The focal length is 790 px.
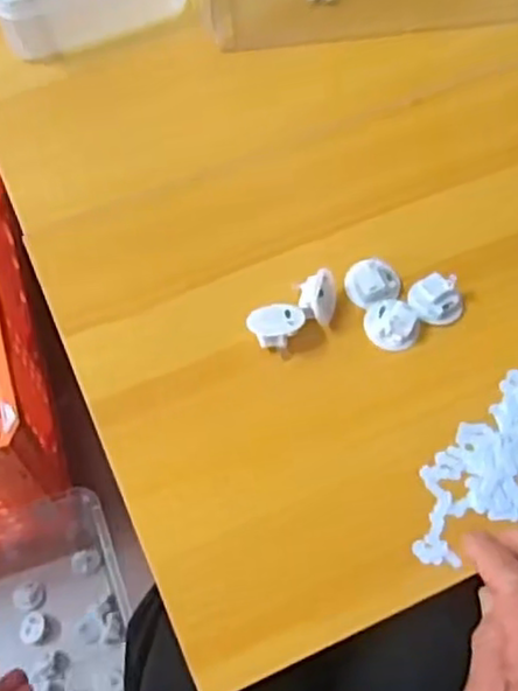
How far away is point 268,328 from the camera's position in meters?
0.459

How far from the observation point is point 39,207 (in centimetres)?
50.3

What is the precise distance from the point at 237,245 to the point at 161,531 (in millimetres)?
193

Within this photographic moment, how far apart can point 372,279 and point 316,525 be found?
15.0cm

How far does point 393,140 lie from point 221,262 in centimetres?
14.9

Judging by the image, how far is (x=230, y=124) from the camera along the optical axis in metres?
0.549

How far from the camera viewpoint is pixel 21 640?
0.848 meters

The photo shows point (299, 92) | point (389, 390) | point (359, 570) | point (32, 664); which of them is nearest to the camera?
point (359, 570)

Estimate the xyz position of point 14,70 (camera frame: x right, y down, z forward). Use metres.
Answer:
(-0.175, -0.196, 0.562)

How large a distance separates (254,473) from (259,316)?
9.1 centimetres

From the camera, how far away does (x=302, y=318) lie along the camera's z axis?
0.460m

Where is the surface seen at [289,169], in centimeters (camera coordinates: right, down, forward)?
(2.1, -11.8, 53.5)

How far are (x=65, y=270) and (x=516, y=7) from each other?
0.401 m

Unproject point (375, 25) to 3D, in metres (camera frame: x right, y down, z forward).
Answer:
(0.086, -0.238, 0.590)

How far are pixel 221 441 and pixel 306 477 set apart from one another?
51 millimetres

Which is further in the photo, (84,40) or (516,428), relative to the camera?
(84,40)

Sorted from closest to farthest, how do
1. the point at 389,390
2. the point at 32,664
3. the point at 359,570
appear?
the point at 359,570 → the point at 389,390 → the point at 32,664

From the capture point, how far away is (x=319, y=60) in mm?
571

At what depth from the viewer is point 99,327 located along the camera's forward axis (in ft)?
1.562

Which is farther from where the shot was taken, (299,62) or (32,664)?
(32,664)

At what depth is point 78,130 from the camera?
539mm

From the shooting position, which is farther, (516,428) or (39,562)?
(39,562)

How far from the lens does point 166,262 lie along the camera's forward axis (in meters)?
0.504
